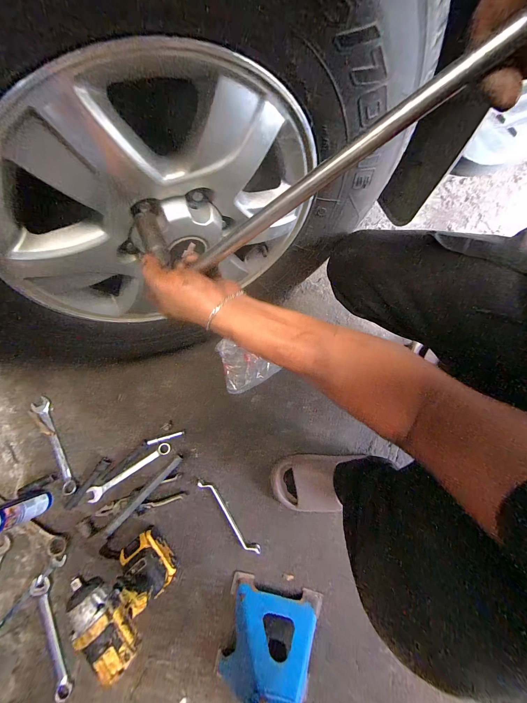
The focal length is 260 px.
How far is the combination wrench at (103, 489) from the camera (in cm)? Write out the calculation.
Edges: (87, 500), (169, 444)
Physical size across the line of sight ≈ 24.4 cm
Size in pixels = √((169 - 87)² + (500 - 444)²) = 99 px
Depth = focal length · physical size / size in pixels = 260 · 24.4 / 99 = 64.1 cm
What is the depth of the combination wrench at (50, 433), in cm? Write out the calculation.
Edges: (39, 400), (70, 496)
Physical size across the line of sight ≈ 25.1 cm
Size in pixels = √((70 - 39)² + (496 - 400)²) = 101 px
Depth = focal length · physical size / size in pixels = 260 · 25.1 / 101 = 64.6 cm
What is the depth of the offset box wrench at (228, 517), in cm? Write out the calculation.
Edges: (200, 480), (257, 555)
Physical size across the line of sight ≈ 22.1 cm
Size in pixels = √((257 - 200)² + (555 - 480)²) = 94 px
Depth = focal length · physical size / size in pixels = 260 · 22.1 / 94 = 61.1 cm
